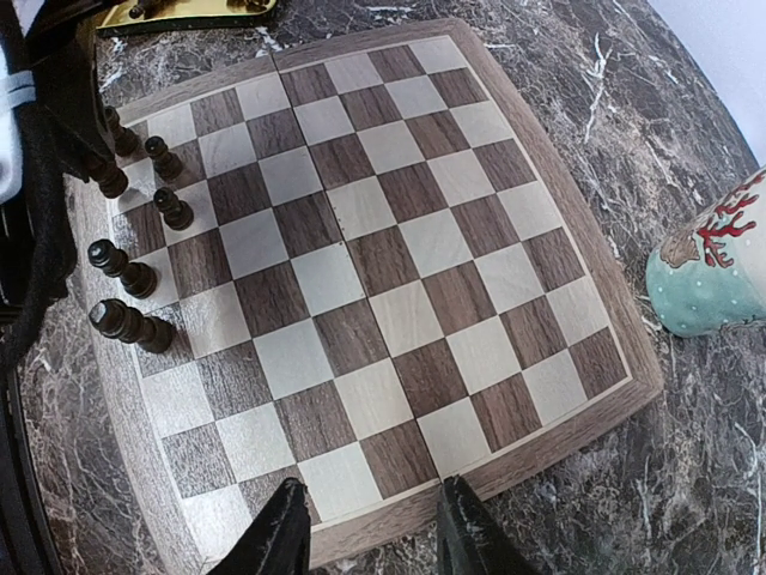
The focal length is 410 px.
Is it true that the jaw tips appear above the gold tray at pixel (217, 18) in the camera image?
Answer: Nope.
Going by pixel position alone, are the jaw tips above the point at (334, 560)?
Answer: Yep.
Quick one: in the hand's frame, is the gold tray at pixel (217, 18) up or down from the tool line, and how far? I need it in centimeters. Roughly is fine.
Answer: Move 17 cm up.
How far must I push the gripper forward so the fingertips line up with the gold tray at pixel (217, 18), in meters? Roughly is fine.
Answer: Something like 0.26 m.
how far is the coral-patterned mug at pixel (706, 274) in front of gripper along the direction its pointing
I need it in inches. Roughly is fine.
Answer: Around 4 in forward.
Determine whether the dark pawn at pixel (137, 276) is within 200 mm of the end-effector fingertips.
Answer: Yep
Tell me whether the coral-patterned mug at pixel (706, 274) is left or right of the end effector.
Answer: Right for the coral-patterned mug at pixel (706, 274).
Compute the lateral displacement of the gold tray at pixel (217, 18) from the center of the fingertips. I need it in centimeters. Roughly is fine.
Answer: Roughly 12 cm left.
